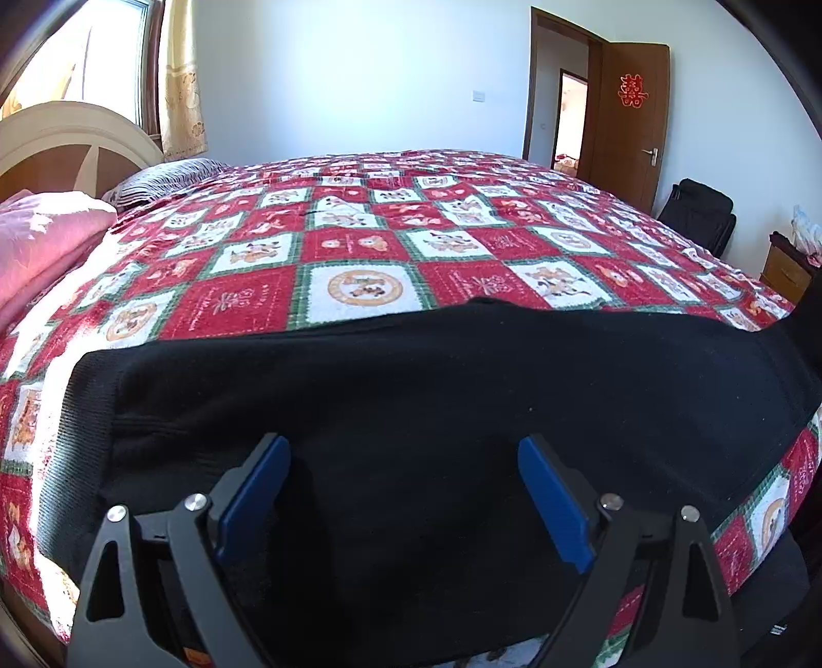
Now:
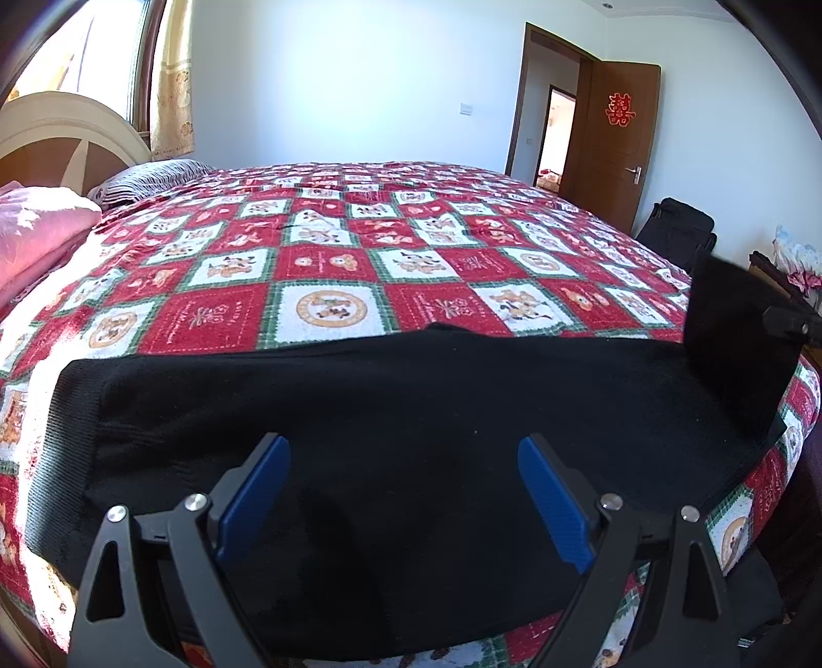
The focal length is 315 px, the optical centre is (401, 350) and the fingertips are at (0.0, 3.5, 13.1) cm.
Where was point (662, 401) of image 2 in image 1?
[705, 377]
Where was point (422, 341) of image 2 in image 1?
[460, 316]
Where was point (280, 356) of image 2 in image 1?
[312, 334]
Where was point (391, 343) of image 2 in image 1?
[428, 318]
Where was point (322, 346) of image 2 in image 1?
[357, 323]
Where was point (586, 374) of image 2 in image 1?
[632, 348]
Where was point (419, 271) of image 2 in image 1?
[452, 250]
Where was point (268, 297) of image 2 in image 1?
[296, 279]
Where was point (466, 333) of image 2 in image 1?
[509, 305]
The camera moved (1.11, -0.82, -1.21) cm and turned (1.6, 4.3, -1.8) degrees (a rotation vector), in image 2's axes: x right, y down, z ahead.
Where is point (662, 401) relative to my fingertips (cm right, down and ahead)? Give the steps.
In image 1: (705, 377)
Lens distortion: too large to triangulate
Estimated depth ≈ 17.3 cm
Right of the camera ≈ 19.6 cm
Down from the camera ≈ 3.8 cm
From the fingertips = (right, down, depth) − fingertips = (19.6, 3.8, 17.3) − (0.0, 3.5, 13.1) = (19.6, 0.3, 4.2) cm
Between the fingers? no
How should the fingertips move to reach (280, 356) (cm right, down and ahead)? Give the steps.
In image 1: (312, 334)
Lens distortion: small
Corrected for the turn = (312, 334) rotated by (-1.6, -4.3, 1.8) degrees = (286, 339)
Shift in y = 339 − 356 = -17 px
Pixels from centre = 339 − 350 = -11 px
Depth = (focal length × move down − pixels from centre × move ahead) / shift = (315 × (-0.82) − (-11) × (-1.21)) / (-17) = (-258.3 − 13.31) / (-17) = -271.61 / (-17) = 16.0 cm
Right of the camera ≈ -6.4 cm
Down from the camera ≈ 0.3 cm
From the fingertips = (right, down, depth) − fingertips = (-6.4, 0.3, 16.0) − (0.0, 3.5, 13.1) = (-6.4, -3.2, 2.9) cm
Between the fingers? no
